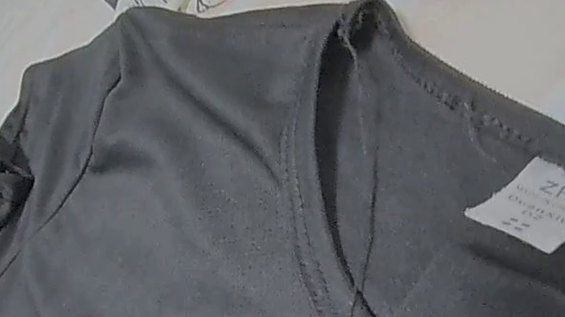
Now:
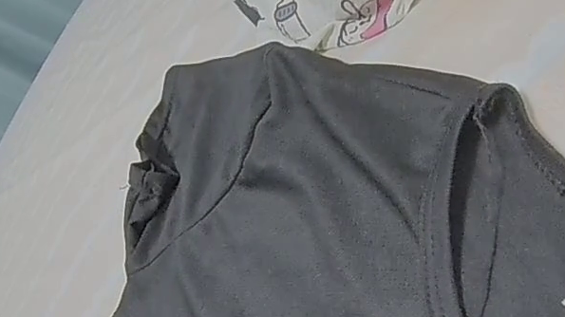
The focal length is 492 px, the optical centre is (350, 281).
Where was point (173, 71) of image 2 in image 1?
[30, 70]
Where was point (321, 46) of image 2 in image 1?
[179, 10]
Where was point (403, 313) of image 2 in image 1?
[269, 276]
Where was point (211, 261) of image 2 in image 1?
[60, 260]
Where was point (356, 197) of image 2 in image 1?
[211, 154]
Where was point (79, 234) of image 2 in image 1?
out of view
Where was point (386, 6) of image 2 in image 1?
out of view
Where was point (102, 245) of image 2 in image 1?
out of view
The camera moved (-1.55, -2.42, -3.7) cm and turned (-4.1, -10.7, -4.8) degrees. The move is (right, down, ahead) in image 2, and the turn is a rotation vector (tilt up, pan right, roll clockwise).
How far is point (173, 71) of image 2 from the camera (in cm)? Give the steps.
Same point in image 1: (30, 70)
Lens distortion: too large to triangulate
Depth: about 35.4 cm
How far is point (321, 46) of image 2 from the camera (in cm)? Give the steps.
Same point in image 1: (179, 10)
Lens distortion: too large to triangulate
Depth: about 25.9 cm
